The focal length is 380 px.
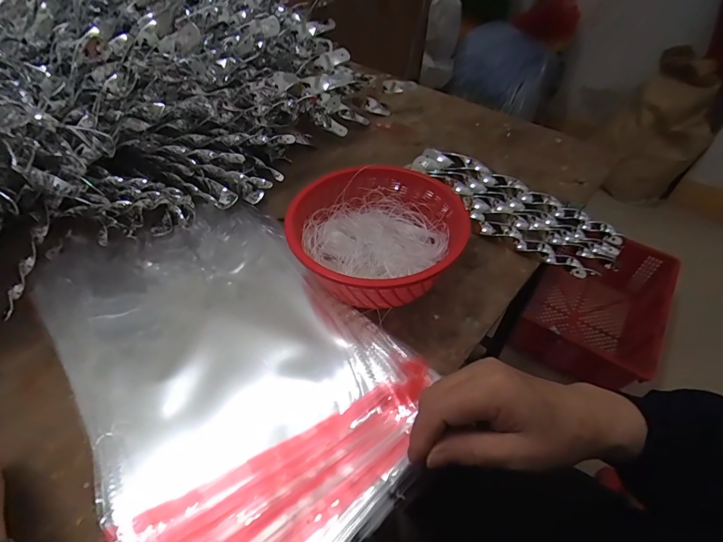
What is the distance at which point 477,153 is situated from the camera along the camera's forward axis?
62.9cm

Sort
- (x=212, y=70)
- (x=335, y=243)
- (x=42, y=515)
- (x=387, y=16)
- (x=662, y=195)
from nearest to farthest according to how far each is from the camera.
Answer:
(x=42, y=515)
(x=335, y=243)
(x=212, y=70)
(x=387, y=16)
(x=662, y=195)

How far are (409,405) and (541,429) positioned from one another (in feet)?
0.371

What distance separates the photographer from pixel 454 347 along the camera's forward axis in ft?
1.243

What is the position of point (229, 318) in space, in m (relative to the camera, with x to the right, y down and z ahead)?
(-0.135, 0.048, 0.392)

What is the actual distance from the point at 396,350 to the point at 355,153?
364mm

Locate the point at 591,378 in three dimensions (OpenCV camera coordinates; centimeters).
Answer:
(64.6, 30.3, 107.9)

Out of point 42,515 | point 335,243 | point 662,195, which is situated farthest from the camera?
point 662,195

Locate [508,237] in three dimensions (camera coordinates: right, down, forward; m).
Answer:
(0.178, -0.040, 0.464)

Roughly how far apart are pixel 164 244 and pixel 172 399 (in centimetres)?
24.0

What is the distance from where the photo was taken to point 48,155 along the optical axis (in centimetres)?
41.2

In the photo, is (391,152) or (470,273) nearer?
(470,273)

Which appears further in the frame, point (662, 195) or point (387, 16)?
point (662, 195)

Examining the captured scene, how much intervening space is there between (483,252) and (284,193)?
0.282 metres

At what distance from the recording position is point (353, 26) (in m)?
1.111

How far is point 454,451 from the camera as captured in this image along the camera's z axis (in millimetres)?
243

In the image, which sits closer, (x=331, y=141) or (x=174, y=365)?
(x=174, y=365)

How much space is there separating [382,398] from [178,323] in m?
0.224

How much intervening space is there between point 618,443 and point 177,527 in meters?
0.304

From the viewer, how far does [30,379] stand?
34.9 cm

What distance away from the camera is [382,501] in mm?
289

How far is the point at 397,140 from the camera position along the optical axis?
645 millimetres

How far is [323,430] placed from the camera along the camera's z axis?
1.030 ft
